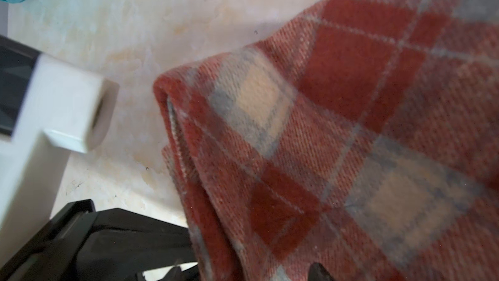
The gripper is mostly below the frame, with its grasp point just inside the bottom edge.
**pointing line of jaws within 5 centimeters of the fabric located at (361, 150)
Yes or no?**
no

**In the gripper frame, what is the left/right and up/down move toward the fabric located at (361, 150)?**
6.2 centimeters right; 4.0 centimeters up

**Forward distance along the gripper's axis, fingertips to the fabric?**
3.7 centimeters

